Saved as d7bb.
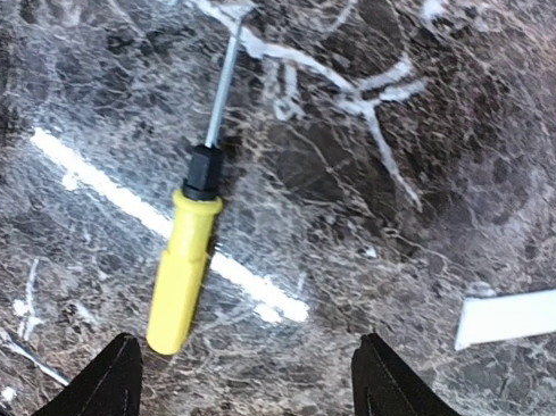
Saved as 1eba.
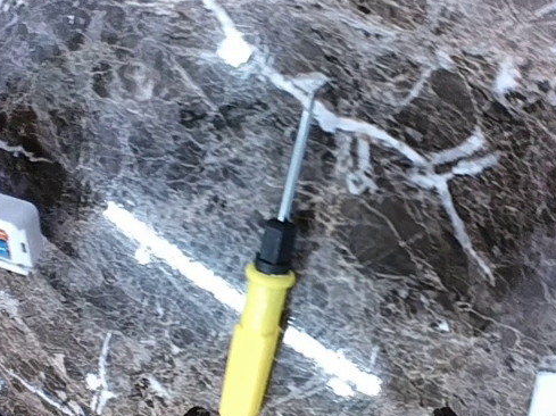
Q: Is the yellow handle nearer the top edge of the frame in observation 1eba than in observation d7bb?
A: No
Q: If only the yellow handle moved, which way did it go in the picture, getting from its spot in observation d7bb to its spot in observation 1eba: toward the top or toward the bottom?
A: Toward the bottom
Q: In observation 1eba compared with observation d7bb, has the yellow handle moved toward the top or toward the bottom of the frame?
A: Toward the bottom
